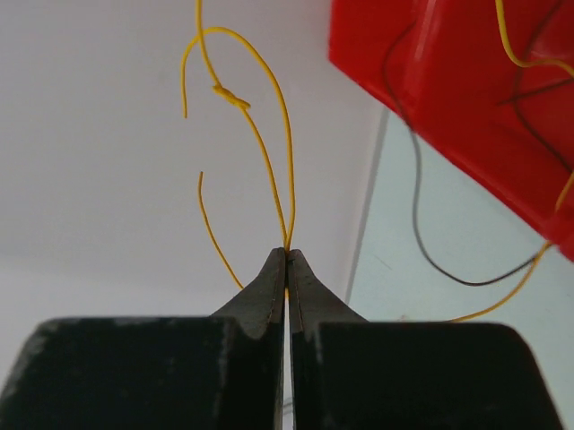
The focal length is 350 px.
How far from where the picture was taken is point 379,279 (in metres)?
0.516

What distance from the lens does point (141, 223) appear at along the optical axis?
15.48 inches

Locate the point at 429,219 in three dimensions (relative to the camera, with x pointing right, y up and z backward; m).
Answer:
(0.147, -0.003, -0.372)

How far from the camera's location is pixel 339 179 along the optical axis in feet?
1.487

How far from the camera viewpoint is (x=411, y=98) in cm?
22.7

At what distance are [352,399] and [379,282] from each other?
512 mm

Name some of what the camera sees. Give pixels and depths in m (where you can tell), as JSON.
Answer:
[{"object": "dark cable", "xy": [421, 244]}, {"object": "thin yellow cable", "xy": [285, 115]}, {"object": "red bin", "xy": [466, 99], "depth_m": 0.235}]

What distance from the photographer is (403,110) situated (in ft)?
0.783

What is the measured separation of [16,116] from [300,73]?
9.68 inches

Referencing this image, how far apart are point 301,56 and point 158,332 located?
0.338 m

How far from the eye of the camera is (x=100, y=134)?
0.313 meters

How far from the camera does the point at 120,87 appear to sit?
0.294 meters

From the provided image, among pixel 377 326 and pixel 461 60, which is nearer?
pixel 377 326

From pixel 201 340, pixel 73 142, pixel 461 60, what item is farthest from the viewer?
pixel 73 142

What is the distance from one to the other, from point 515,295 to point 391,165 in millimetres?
191

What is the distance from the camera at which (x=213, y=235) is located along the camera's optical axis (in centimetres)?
44.0

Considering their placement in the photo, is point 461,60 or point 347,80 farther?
point 347,80

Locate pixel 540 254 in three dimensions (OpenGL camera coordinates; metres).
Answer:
(0.183, -0.028, -0.255)
